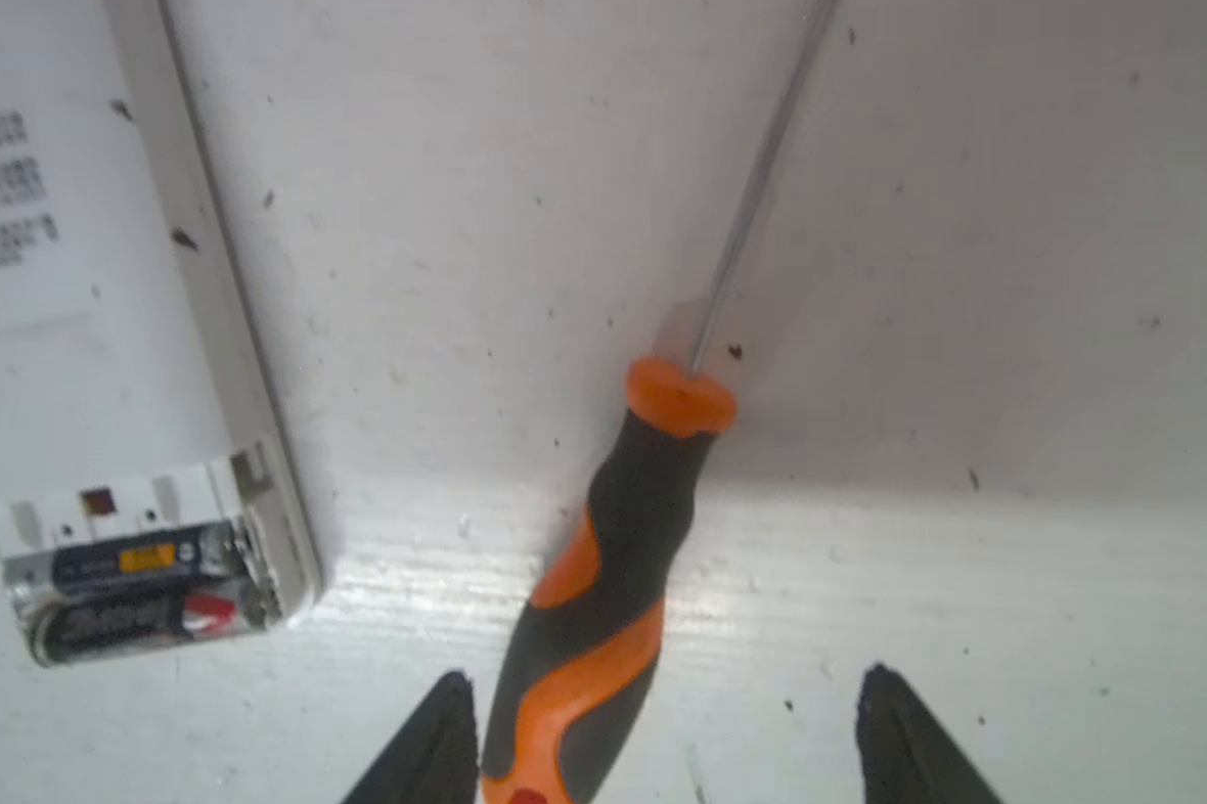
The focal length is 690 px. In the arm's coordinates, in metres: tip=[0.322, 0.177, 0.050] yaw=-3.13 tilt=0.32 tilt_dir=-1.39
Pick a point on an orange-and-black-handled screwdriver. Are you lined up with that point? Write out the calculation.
Orange-and-black-handled screwdriver: at (597, 633)
Where the gripper would land: (672, 616)
Gap right in the image ≈ -0.011 m
Gap up in the image ≈ 0.000 m
Image right, in the arm's axes = (cos(yaw), sin(yaw)) = (cos(-3.13), sin(-3.13)) = (-1.000, -0.012)
Image up, in the arm's axes = (-sin(yaw), cos(yaw)) = (0.012, -1.000)
Move = gap right × image right + gap up × image up = -0.011 × (-1.000, -0.012) + 0.000 × (0.012, -1.000) = (0.011, 0.000) m
Target = tip + move = (0.322, 0.177) + (0.011, 0.000) = (0.333, 0.177) m
Distance to move = √(0.011² + 0.000²) = 0.011 m
Lined up (within 0.02 m)? 0.011 < 0.02, so yes
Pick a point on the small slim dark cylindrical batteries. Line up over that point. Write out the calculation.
Small slim dark cylindrical batteries: at (140, 597)
Where the gripper would land: (672, 616)
Gap right in the image ≈ -0.095 m
Gap up in the image ≈ -0.002 m
Image right, in the arm's axes = (cos(yaw), sin(yaw)) = (cos(-3.13), sin(-3.13)) = (-1.000, -0.012)
Image up, in the arm's axes = (-sin(yaw), cos(yaw)) = (0.012, -1.000)
Move = gap right × image right + gap up × image up = -0.095 × (-1.000, -0.012) + (-0.002) × (0.012, -1.000) = (0.095, 0.003) m
Target = tip + move = (0.322, 0.177) + (0.095, 0.003) = (0.417, 0.180) m
Distance to move = √(0.095² + 0.003²) = 0.095 m
Lined up already (within 0.02 m)? 0.095 ≥ 0.02, so no
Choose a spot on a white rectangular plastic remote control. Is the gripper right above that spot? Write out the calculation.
White rectangular plastic remote control: at (12, 188)
Where the gripper would land: (672, 616)
Gap right in the image ≈ -0.100 m
Gap up in the image ≈ 0.066 m
Image right, in the arm's axes = (cos(yaw), sin(yaw)) = (cos(-3.13), sin(-3.13)) = (-1.000, -0.012)
Image up, in the arm's axes = (-sin(yaw), cos(yaw)) = (0.012, -1.000)
Move = gap right × image right + gap up × image up = -0.100 × (-1.000, -0.012) + 0.066 × (0.012, -1.000) = (0.101, -0.065) m
Target = tip + move = (0.322, 0.177) + (0.101, -0.065) = (0.423, 0.112) m
Distance to move = √(0.101² + (-0.065)²) = 0.120 m
Lined up (within 0.02 m)? 0.120 ≥ 0.02, so no
